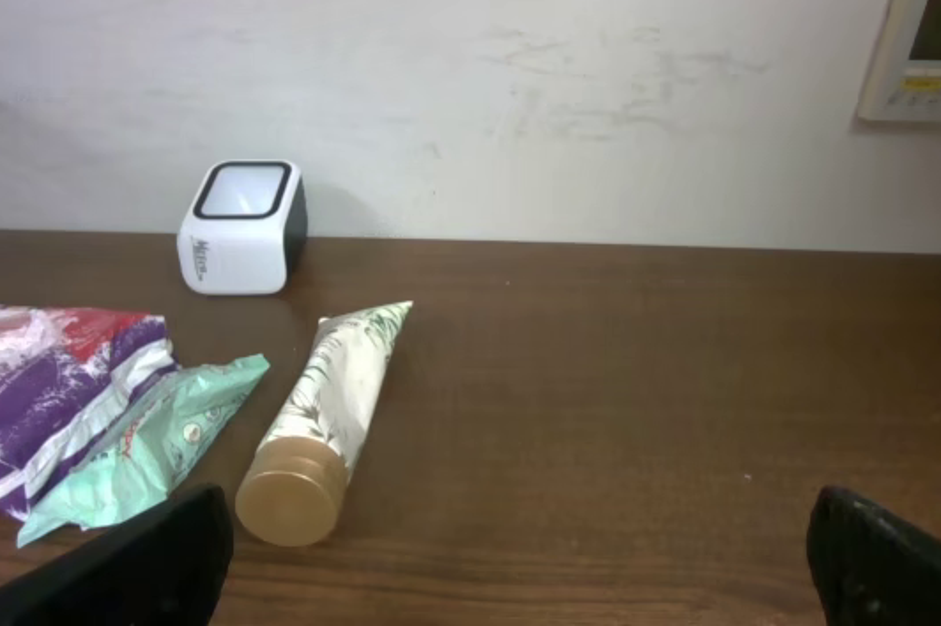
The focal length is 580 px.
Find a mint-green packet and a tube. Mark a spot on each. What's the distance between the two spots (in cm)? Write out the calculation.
Mint-green packet: at (138, 464), depth ≈ 28.0 cm
Tube: at (292, 490), depth ≈ 26.9 cm
Offset in the image plane ≈ 8.1 cm
Depth offset = 28.0 - 26.9 = 1.1 cm
Total distance = √(offset in the image plane² + depth offset²) = √(8.1² + 1.1²) = 8.2 cm
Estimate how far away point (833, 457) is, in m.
0.352
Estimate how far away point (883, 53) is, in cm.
52.9
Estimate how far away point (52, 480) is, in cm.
29.5
